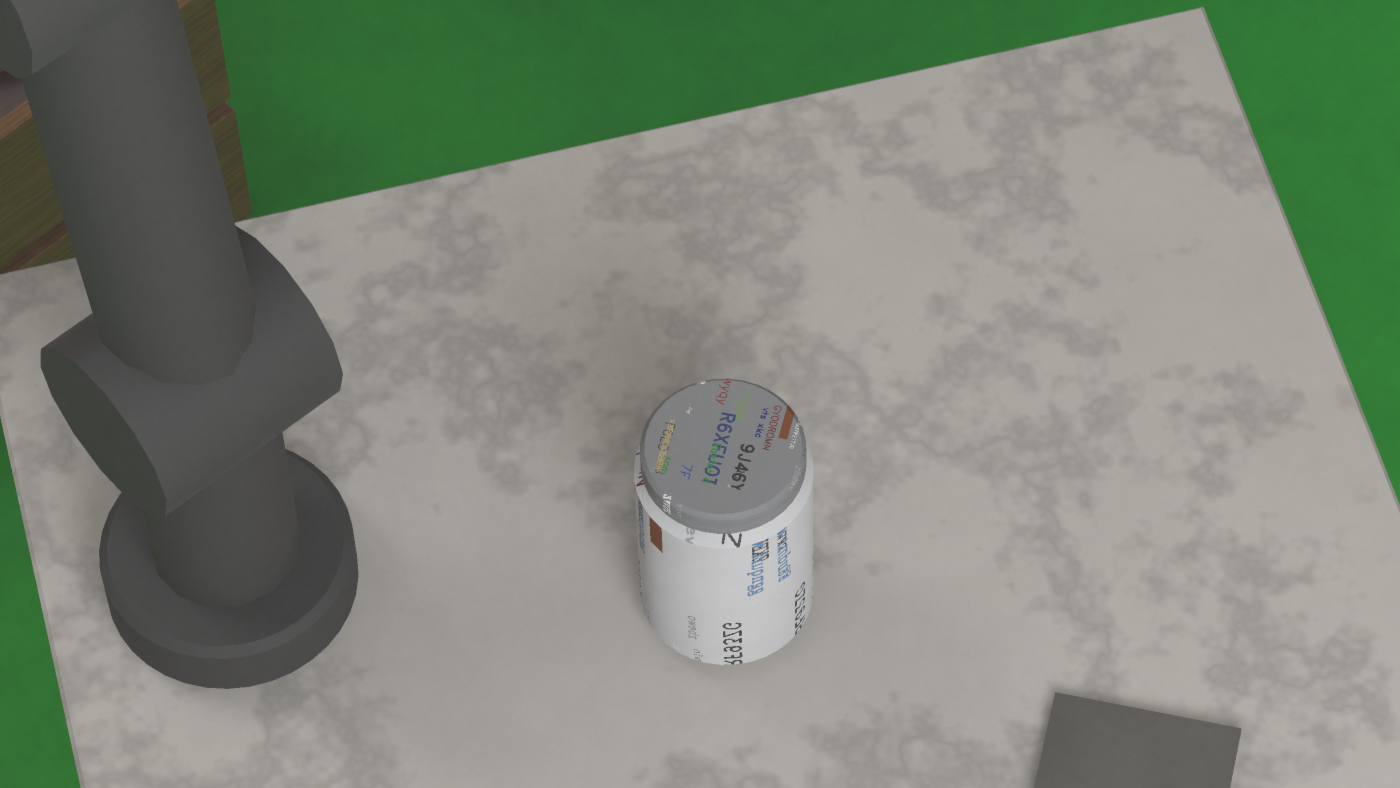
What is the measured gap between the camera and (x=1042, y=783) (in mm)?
2121

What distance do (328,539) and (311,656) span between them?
0.171 feet

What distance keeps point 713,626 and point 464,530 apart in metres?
0.140

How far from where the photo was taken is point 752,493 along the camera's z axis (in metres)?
2.059

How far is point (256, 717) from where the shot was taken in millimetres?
2150

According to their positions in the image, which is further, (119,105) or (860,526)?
(860,526)

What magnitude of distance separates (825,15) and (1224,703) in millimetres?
1174

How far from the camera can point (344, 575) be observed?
2.151 meters

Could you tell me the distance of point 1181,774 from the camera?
6.961 feet

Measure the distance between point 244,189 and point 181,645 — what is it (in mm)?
1027

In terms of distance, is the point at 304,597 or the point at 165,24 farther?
the point at 304,597

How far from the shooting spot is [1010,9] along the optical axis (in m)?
3.244

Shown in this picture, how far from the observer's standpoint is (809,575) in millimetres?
2141

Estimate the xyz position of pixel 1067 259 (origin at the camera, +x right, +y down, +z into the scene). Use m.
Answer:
(0.170, -0.062, 2.272)

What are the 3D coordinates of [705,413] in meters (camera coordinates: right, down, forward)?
(0.002, 0.008, 2.081)

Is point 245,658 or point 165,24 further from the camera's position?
point 245,658

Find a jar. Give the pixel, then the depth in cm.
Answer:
(725, 521), 205.6 cm

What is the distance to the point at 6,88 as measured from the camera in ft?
10.018
